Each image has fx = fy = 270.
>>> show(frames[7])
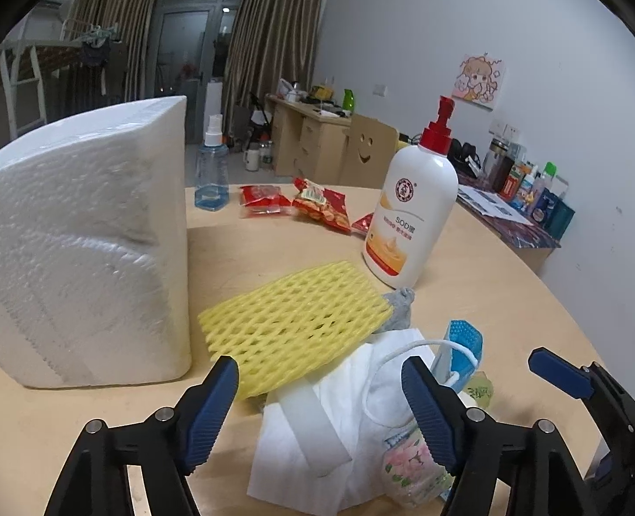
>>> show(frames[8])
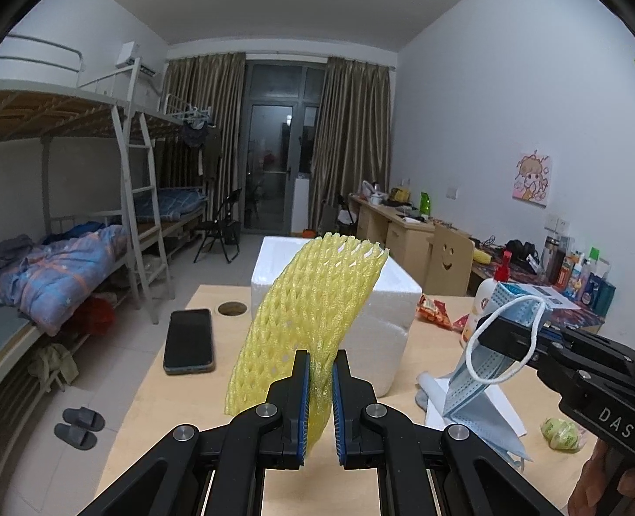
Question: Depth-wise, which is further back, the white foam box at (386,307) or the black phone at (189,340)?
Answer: The black phone

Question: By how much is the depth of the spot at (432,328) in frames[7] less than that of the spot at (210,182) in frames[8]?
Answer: 123.3 inches

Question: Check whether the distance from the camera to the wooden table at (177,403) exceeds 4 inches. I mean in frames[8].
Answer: Yes

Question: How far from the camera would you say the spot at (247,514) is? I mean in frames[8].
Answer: 1.4 inches

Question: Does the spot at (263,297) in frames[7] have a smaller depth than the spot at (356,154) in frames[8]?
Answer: Yes

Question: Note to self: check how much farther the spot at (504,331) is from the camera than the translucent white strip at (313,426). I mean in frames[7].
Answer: 4.9 inches

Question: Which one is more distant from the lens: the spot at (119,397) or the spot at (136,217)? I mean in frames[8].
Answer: The spot at (136,217)

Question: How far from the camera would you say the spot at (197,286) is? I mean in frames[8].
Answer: 85.5 inches

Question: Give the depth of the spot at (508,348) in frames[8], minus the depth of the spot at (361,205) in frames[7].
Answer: -12.9 inches

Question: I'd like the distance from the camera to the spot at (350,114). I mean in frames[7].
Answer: 71.7 inches

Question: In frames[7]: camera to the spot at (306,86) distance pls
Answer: 115.9 inches

